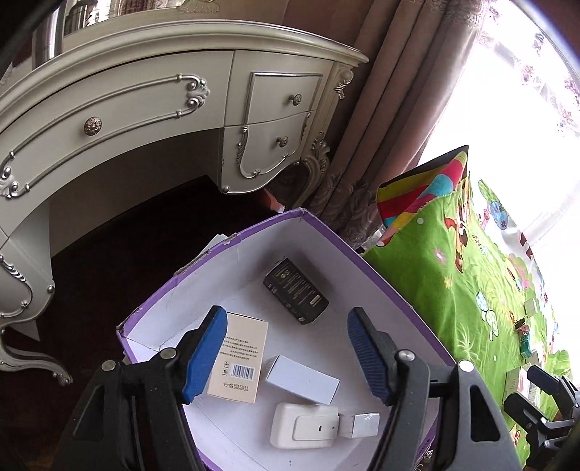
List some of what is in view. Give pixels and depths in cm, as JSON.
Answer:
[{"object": "beige carton", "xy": [237, 359], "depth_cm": 21.2}, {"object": "white plug", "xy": [303, 431], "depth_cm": 19.8}, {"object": "black carton", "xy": [295, 292], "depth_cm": 28.7}, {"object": "cream dresser", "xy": [145, 119], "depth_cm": 24.3}, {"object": "white box", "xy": [303, 379], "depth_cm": 22.3}]

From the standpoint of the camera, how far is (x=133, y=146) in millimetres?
264

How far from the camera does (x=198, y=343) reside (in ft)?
0.264

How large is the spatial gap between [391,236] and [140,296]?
869 mm

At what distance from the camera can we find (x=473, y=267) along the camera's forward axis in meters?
0.310

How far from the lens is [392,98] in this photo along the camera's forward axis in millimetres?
434

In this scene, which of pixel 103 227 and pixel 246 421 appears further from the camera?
pixel 103 227

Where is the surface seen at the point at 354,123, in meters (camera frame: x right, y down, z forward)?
(0.191, -0.355, 0.532)

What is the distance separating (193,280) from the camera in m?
0.207

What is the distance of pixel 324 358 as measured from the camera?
0.278 metres

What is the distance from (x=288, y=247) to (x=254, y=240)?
71mm

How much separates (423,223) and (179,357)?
0.299m

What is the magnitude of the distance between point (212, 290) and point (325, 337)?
0.551 ft

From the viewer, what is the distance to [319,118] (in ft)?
1.715

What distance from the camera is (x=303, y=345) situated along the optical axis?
283 mm

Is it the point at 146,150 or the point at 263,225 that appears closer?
the point at 263,225

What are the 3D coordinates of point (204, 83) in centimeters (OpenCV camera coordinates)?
(-12.5, -25.6, 25.6)

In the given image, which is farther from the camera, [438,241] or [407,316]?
[438,241]
